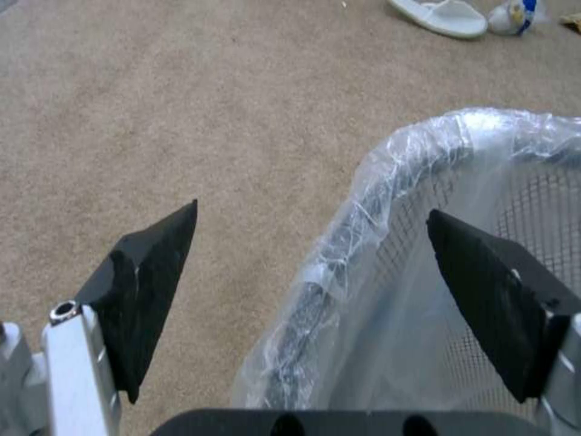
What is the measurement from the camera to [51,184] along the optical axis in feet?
1.341

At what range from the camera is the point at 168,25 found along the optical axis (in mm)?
641

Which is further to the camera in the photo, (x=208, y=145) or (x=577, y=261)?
(x=208, y=145)

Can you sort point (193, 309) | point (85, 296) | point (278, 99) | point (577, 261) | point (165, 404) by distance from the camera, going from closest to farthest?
point (85, 296) → point (577, 261) → point (165, 404) → point (193, 309) → point (278, 99)

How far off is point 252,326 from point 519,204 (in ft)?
0.911

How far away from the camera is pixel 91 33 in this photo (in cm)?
60.0

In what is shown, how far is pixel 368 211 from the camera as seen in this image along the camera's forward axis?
105mm

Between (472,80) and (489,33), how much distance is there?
0.211 m

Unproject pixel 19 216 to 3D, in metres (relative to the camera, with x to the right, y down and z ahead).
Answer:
(-0.362, -0.003, 0.380)

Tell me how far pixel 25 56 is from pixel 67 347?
705 mm

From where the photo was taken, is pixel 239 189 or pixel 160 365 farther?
pixel 239 189

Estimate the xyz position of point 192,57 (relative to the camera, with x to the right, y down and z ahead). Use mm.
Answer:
(-202, -248, 590)

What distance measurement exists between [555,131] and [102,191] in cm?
47.9

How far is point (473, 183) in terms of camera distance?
123mm

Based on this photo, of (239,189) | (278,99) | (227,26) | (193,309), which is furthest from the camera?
(227,26)

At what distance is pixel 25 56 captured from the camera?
0.542m

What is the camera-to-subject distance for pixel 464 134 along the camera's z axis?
0.116 meters

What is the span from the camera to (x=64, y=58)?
0.551m

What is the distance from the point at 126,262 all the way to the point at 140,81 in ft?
1.793

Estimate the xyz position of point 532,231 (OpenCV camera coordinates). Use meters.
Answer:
(0.114, 0.004, 0.137)

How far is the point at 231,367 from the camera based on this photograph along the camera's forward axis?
319 mm

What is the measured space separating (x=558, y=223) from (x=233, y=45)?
61.7 cm

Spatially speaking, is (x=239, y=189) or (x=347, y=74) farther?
(x=347, y=74)
